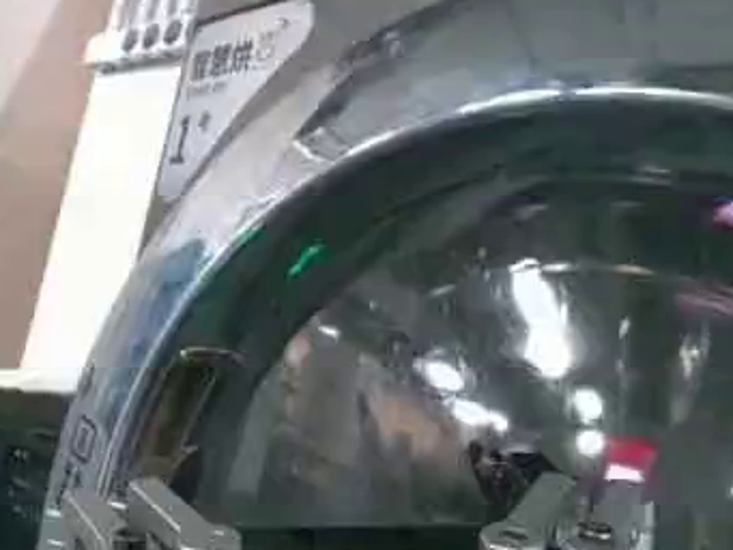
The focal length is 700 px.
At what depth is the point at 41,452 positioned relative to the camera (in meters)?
1.424

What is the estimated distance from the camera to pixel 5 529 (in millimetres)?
1401

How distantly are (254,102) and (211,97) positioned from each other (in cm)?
4.1

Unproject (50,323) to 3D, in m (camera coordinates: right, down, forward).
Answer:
(-0.868, 0.132, 1.852)

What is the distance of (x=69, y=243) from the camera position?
74.03 inches

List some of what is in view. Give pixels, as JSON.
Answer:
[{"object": "chrome ring", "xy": [177, 407]}, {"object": "door", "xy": [559, 338]}]

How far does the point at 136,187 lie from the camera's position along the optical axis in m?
1.761

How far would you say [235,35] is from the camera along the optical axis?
1.396 ft

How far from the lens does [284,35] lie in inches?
15.62

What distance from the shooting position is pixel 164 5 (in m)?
1.765

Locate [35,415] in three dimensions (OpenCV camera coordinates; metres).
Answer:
(-0.726, 0.308, 1.468)

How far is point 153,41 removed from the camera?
172.0cm
